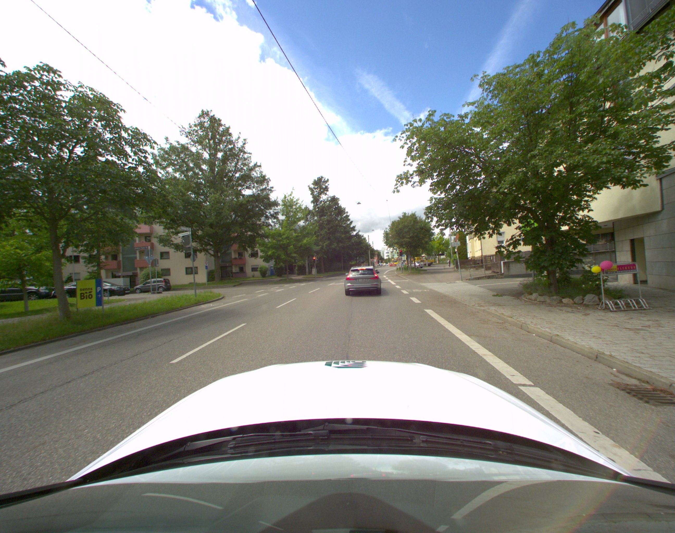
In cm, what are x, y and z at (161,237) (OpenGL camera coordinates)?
(-2508, 375, -3510)

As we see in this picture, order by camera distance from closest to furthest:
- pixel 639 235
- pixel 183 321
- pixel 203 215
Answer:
pixel 183 321 < pixel 639 235 < pixel 203 215

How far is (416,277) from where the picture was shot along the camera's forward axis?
24976 millimetres

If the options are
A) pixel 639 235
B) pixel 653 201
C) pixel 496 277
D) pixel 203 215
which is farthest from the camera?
pixel 203 215

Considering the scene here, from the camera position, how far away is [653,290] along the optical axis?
926 centimetres

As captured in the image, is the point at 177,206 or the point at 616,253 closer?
the point at 177,206

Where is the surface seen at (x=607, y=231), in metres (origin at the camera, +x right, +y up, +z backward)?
(16.17, 2.02, -15.38)

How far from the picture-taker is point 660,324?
5490mm

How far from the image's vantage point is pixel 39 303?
16.5m

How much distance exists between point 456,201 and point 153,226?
46.6 metres

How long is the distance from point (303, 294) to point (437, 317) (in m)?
9.35

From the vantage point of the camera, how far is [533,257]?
9.44 metres

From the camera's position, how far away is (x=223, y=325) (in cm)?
735

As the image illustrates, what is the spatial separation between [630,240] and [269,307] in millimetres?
16296

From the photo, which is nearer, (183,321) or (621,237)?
(183,321)

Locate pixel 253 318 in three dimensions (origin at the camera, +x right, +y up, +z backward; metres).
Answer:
(-2.84, -1.70, -8.07)

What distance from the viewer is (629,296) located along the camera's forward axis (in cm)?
789

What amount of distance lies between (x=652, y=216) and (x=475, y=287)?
23.3 ft

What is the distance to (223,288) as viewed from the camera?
85.7 ft

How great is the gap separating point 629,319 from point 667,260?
5942 millimetres

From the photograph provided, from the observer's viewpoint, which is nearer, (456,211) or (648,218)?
(456,211)

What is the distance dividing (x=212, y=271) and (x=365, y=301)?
127 ft

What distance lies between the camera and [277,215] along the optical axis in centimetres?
3590
